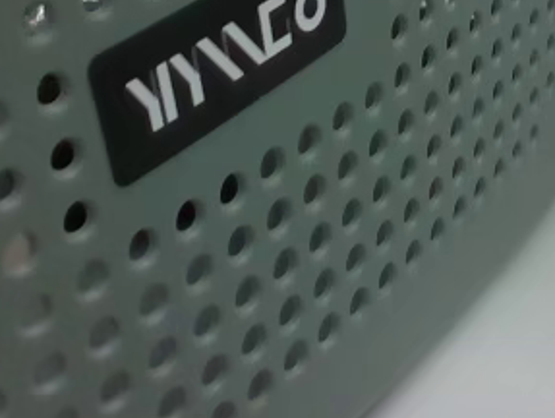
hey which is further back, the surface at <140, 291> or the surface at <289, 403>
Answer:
surface at <289, 403>
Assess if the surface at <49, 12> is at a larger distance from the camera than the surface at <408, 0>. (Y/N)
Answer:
N
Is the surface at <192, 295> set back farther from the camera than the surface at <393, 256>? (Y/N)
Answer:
N
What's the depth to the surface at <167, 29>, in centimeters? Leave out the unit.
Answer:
17.2
